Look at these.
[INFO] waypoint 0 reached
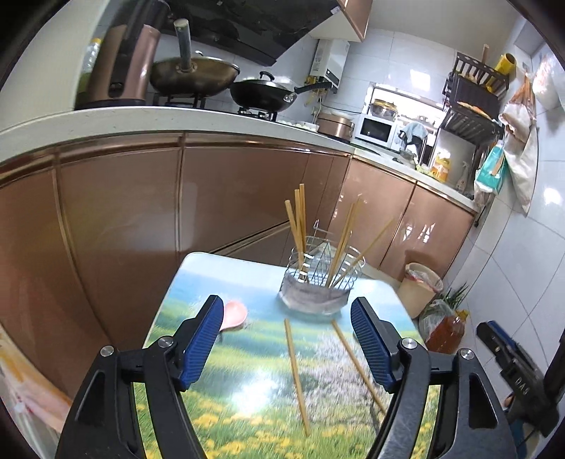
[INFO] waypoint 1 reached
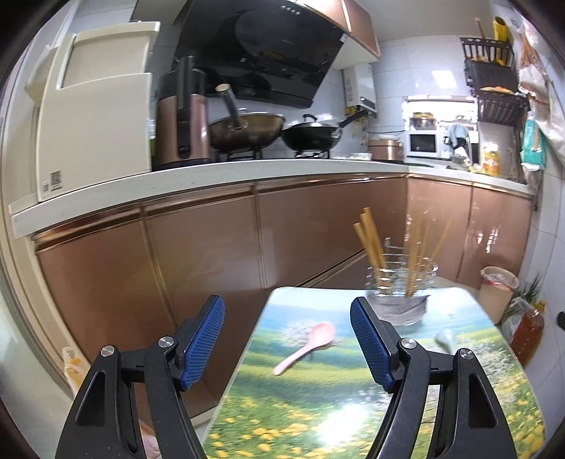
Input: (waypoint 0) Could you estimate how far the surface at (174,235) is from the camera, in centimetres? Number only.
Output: 46.1
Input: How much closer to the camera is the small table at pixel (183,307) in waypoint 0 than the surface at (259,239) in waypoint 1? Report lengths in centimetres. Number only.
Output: 16.4
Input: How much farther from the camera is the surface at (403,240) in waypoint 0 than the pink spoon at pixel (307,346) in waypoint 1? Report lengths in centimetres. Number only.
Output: 87.0
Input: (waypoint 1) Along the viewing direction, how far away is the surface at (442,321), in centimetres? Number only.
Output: 38.8
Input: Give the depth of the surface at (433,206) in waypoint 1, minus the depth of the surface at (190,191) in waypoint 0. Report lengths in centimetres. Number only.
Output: 68.1
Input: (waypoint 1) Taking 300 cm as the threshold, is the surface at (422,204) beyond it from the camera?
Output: nope
